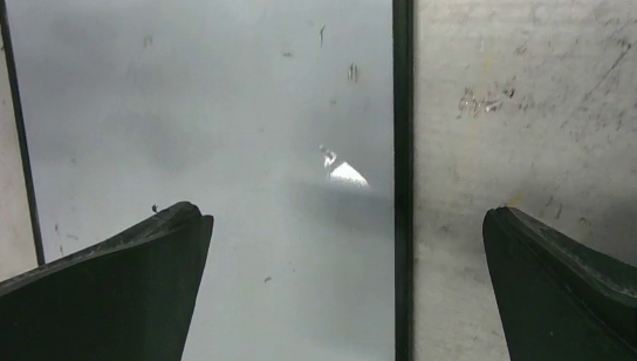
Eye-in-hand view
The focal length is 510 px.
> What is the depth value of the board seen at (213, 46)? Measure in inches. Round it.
8 in
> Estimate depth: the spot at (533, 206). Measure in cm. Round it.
16 cm
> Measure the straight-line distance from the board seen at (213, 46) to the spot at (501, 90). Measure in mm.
113 mm
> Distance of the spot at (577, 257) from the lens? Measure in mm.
96 mm
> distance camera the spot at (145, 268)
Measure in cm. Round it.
11 cm
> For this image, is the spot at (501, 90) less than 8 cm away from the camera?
nope
